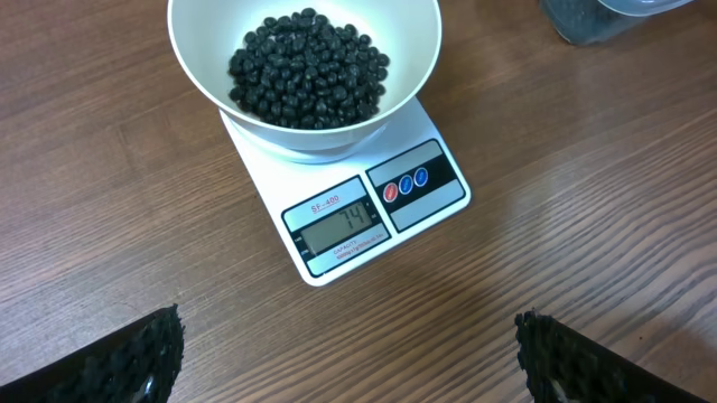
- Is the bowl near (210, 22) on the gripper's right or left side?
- Left.
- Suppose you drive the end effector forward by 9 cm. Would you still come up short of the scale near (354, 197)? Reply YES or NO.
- YES.
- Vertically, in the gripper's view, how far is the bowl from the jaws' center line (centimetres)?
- Up 7.4 cm.
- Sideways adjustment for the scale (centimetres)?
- Left 0.4 cm.
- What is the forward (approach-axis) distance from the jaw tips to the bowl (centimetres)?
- Roughly 20.9 cm.
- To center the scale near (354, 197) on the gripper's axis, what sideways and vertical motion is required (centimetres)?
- Left 0.4 cm; down 4.8 cm.
